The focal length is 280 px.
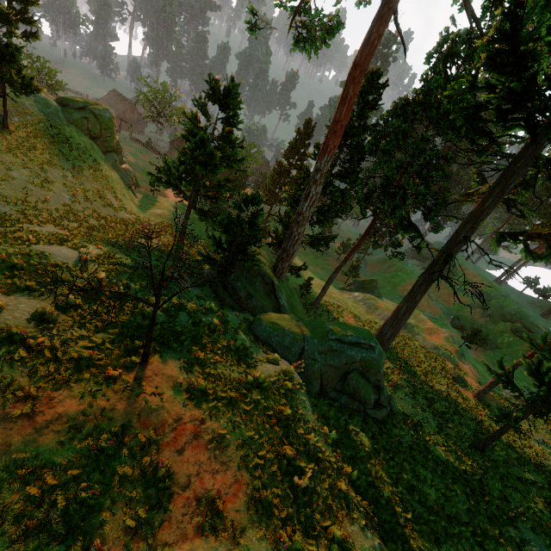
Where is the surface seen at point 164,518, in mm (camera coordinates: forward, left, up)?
(6121, 2477, -5404)

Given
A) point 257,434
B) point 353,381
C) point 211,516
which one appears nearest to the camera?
point 211,516

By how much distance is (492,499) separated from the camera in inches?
541

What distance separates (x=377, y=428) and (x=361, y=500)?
5.73 m

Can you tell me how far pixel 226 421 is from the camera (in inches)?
336

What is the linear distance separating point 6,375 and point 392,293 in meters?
57.0

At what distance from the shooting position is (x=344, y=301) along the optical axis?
137ft

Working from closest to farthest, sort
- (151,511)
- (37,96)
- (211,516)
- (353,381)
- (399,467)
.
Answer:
(151,511) < (211,516) < (399,467) < (353,381) < (37,96)

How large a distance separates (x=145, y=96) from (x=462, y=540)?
258 feet

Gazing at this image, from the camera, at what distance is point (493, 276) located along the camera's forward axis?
7056 cm

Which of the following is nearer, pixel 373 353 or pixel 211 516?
pixel 211 516

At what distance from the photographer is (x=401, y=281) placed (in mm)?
57750

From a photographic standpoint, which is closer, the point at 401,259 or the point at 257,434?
the point at 257,434

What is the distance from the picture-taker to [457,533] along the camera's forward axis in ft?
34.0

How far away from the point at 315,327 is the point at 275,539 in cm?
1095

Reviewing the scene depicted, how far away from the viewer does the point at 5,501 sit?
17.3 feet

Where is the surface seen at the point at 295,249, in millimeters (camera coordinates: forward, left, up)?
(24328, -1787, 2319)

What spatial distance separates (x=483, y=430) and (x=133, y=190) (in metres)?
47.6

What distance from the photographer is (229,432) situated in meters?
8.34

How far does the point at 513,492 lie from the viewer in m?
15.0

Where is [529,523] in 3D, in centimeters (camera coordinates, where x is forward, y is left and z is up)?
(1320, -1214, -1186)

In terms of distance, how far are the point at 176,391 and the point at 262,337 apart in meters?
7.38

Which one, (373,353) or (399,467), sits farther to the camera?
(373,353)
